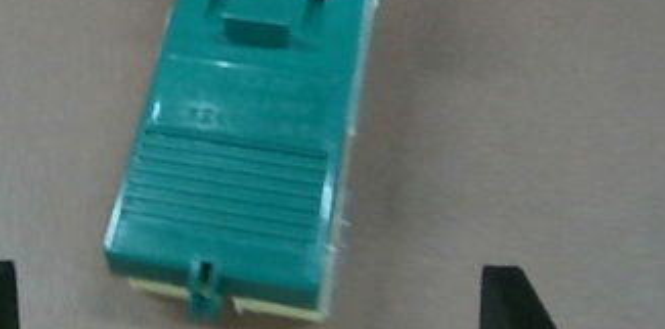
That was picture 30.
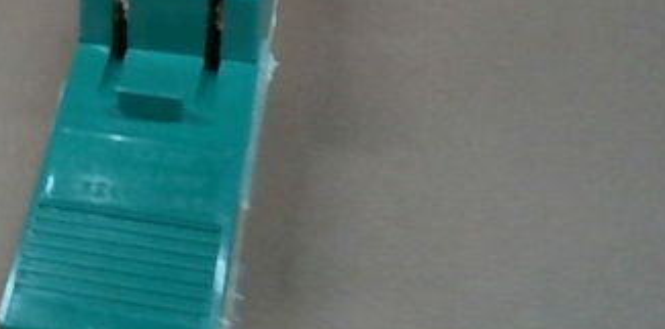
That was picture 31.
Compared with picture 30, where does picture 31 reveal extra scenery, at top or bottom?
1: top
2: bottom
1
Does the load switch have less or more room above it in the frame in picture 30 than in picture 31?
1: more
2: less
2
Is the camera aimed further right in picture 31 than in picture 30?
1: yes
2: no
1
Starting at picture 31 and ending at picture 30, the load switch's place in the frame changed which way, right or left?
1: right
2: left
1
